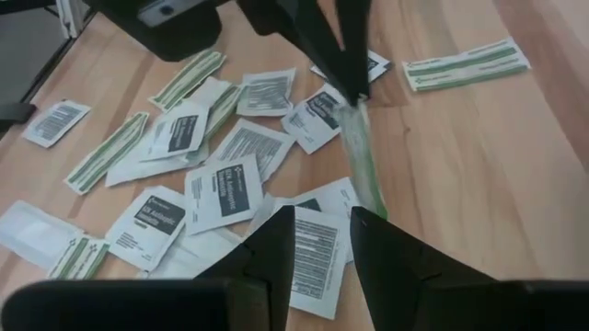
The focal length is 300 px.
Work out whether point [142, 250] or point [543, 35] is the more distant one.
Point [543, 35].
How far back from the lens is point [282, 52]?
28.5 centimeters.
Camera distance of point [525, 275]?
15.0 centimeters.
Point [548, 113] and point [143, 188]: which of them is farther from the lens?
Point [143, 188].
Report the depth value at point [67, 274].
19.9 centimeters.
What's the length of the vector from point [67, 274] to point [282, 52]?
24.1 centimeters.
